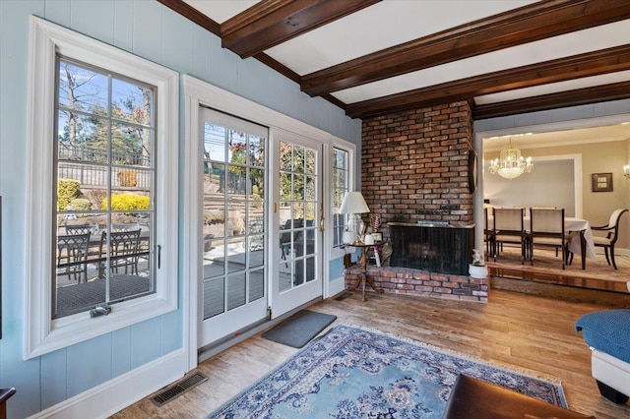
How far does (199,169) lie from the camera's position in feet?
7.60

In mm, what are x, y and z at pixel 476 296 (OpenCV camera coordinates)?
(2067, 1112, 3748)

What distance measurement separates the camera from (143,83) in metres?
1.97

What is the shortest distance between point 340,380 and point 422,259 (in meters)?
2.54

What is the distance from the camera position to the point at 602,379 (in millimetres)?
1864

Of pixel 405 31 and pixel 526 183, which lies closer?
pixel 405 31

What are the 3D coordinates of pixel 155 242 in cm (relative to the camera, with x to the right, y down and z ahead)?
(-110, 23, 203)

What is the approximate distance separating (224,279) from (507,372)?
7.55 feet

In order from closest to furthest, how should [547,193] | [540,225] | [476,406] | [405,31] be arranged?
[476,406]
[405,31]
[540,225]
[547,193]

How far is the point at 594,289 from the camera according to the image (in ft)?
12.4

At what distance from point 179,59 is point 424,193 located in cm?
343

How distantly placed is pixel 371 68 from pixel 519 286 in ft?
12.0

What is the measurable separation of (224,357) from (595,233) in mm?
8678

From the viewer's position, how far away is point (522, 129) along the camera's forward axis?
4.30m

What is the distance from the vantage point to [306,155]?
3.58 meters

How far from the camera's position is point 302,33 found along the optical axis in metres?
2.28

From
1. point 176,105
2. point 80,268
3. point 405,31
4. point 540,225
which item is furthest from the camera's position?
point 540,225

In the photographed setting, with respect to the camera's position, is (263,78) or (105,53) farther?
(263,78)

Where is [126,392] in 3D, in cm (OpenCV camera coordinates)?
(-116, 113, 181)

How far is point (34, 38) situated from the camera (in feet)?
4.82

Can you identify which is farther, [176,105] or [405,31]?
[405,31]

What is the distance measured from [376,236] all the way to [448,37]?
2395 millimetres

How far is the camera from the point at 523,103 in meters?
4.04
